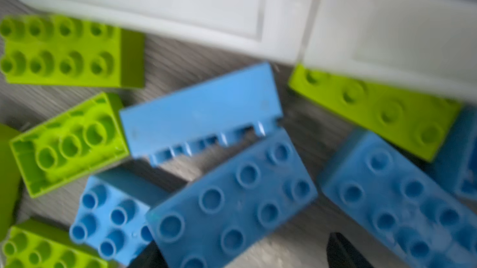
Prompt: How big is the gap between the gripper tips and the green brick at [60, 50]?
(A) 17.5 cm (B) 25.4 cm (C) 12.1 cm (D) 36.6 cm
Response: C

Prompt: How big is the gap between the gripper tips and the blue lego at [174, 125]?
(A) 5.7 cm (B) 2.2 cm (C) 1.4 cm (D) 3.5 cm
Response: A

Prompt: How big is the gap between the gripper tips and the blue brick at [377, 186]?
(A) 5.9 cm (B) 3.8 cm
Response: A

